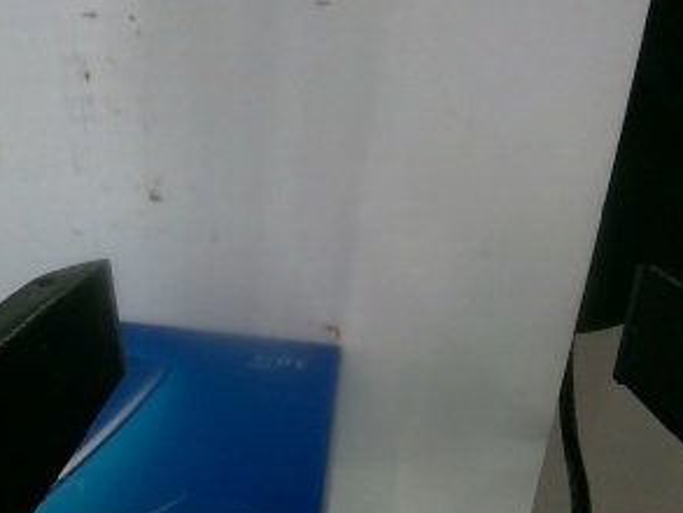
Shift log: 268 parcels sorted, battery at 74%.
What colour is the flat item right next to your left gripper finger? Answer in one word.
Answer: Blue
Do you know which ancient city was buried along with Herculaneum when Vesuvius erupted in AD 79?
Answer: Pompeii was buried along with Herculaneum.
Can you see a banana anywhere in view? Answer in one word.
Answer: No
Which is further off, the point at 208,446 or the spot at pixel 418,10?
Answer: The farther one is the spot at pixel 418,10.
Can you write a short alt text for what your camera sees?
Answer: A shiny blue rectangular item rests against a marked white surface, with two black gripper fingers at the sides.
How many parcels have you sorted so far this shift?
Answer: I have sorted 268 parcels so far this shift.
